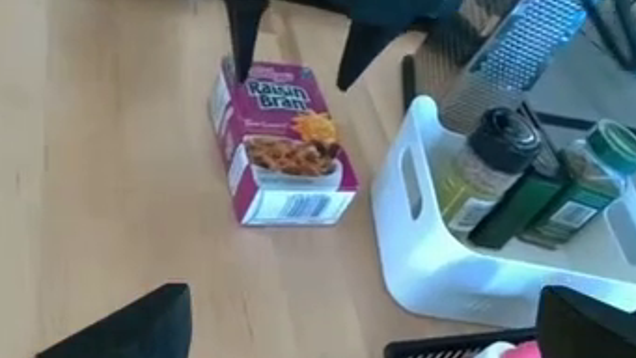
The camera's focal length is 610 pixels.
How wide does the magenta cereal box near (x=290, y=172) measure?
0.082 metres
